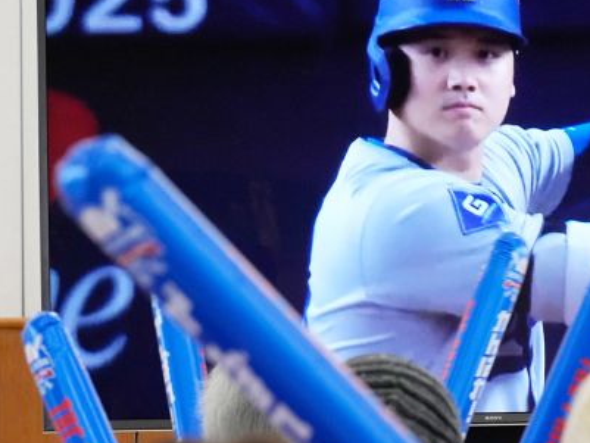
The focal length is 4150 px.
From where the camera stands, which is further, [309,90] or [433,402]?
[309,90]

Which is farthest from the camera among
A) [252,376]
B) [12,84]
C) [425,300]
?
[12,84]

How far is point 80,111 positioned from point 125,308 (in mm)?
450

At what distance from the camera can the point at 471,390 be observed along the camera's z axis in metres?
5.67

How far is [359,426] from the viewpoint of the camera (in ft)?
6.40

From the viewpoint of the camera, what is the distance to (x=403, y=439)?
2.00 meters

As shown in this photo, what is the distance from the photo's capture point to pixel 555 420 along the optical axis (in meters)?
4.51

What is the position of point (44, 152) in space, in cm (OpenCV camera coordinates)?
(-51, -14, 859)

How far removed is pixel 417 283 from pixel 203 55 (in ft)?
2.76

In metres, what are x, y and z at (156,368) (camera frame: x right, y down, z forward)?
(-0.29, 0.31, 8.85)

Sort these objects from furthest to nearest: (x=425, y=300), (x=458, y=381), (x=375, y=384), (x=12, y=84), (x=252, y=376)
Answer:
(x=12, y=84) > (x=425, y=300) > (x=458, y=381) > (x=375, y=384) > (x=252, y=376)

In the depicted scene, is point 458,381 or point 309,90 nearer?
point 458,381

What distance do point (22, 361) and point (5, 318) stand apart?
0.97 feet

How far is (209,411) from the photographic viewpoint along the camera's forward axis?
4.72 m

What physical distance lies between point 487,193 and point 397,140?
25 centimetres

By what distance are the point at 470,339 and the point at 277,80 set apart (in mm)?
3292

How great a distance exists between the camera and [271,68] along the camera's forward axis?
9.04m

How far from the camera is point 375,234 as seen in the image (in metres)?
8.75

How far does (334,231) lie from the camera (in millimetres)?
8865

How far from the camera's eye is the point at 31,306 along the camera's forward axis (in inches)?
512

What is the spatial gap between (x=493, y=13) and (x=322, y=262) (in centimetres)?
70

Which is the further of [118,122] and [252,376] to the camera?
[118,122]

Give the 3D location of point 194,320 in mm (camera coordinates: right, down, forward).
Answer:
(-45, 45, 1892)
